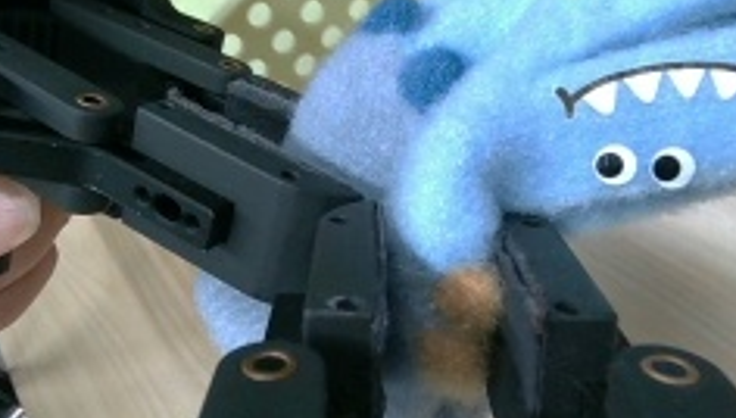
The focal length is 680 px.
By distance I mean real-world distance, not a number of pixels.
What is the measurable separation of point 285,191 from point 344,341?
46 millimetres

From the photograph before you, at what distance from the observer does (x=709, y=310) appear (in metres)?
0.193

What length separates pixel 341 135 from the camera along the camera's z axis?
126 millimetres

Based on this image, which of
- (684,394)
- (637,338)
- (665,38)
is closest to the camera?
(684,394)

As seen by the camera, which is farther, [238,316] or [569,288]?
[238,316]

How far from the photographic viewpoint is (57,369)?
315 mm

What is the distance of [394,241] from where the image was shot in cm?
9.3

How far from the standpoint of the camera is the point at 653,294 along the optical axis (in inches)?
7.95

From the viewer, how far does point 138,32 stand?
15.4cm

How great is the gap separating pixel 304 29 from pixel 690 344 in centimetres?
16.5

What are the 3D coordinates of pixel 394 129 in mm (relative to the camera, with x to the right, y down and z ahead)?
(5, -14, 121)

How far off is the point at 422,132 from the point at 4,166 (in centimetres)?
7.0

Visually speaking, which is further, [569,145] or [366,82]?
[366,82]

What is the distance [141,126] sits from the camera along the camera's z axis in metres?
0.115

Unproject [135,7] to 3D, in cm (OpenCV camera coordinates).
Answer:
(-5.9, -5.1, 17.0)

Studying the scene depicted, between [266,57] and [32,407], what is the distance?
7.88 inches

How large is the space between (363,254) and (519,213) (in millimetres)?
24

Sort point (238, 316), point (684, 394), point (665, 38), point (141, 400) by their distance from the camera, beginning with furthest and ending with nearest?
point (141, 400) > point (238, 316) > point (665, 38) > point (684, 394)

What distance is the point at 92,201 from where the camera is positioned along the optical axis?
0.128 m

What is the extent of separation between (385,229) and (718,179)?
4.3 cm

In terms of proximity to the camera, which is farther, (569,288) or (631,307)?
(631,307)

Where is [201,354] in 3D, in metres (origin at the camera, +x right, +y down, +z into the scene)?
(-0.068, 0.059, 0.277)

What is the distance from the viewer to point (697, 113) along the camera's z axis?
80 mm
